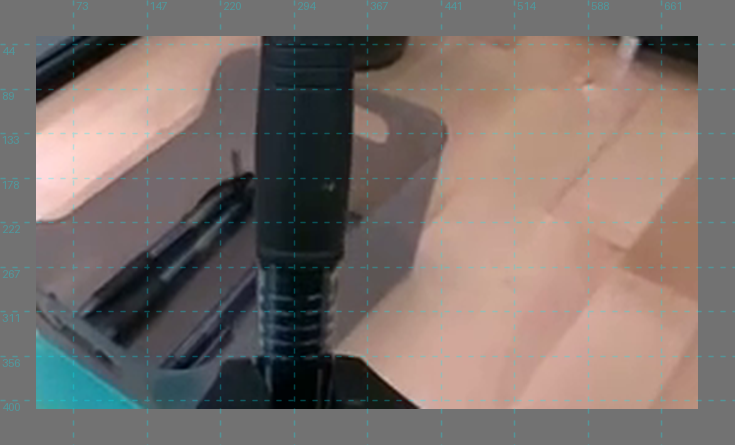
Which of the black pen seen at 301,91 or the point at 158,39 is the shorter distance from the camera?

black pen seen at 301,91

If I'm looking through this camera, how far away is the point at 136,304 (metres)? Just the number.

0.404

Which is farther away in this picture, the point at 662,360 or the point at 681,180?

point at 681,180

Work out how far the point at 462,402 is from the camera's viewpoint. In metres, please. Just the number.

0.383

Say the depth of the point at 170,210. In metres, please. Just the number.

0.443

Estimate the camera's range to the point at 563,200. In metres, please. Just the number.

0.492

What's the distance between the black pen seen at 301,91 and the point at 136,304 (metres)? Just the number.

0.343

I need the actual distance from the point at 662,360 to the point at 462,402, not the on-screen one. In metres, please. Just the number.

0.100

